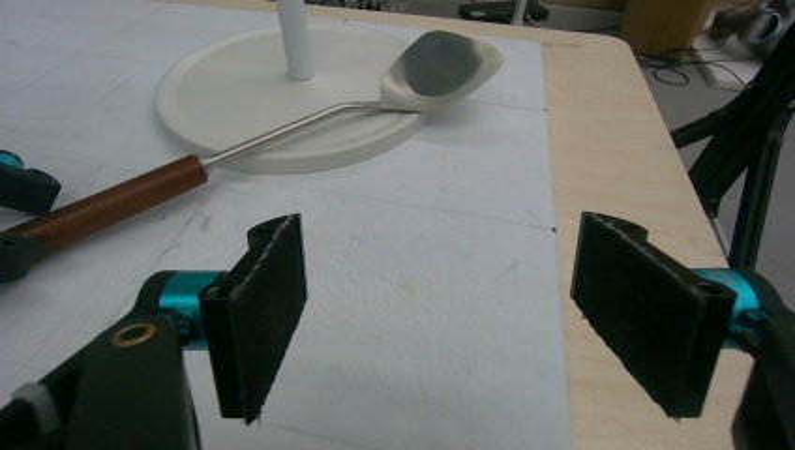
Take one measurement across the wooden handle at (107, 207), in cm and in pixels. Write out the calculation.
Real size ≈ 1.7 cm
Opposite edges: (101, 191), (114, 222)
Size in the image = √((114 − 101)² + (222 − 191)²) = 34 px
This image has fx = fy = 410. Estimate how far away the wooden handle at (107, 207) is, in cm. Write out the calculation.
Depth = focal length × real size ÷ size in the image = 410 × 1.7 ÷ 34 = 20.5 cm
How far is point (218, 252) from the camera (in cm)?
20.7
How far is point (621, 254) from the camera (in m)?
0.083
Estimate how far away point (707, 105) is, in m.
1.544
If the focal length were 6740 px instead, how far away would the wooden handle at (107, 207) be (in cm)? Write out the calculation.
Depth = focal length × real size ÷ size in the image = 6740 × 1.7 ÷ 34 = 337.0 cm
